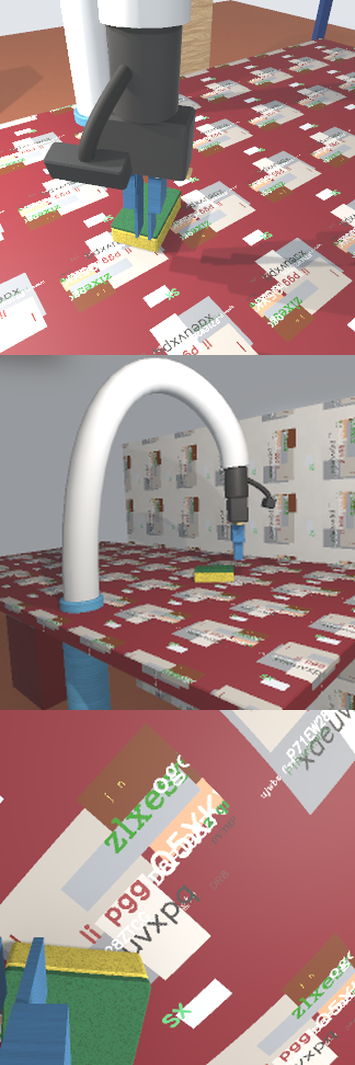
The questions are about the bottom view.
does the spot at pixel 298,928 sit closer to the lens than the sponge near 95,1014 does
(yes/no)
No
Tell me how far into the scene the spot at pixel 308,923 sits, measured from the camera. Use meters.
About 0.223 m.
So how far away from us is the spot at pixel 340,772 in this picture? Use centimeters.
I'd say 20.0 cm.
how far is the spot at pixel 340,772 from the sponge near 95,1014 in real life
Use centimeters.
Straight line: 17.4 cm.
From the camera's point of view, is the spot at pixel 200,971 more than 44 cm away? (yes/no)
No
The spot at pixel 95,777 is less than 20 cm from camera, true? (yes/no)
Yes
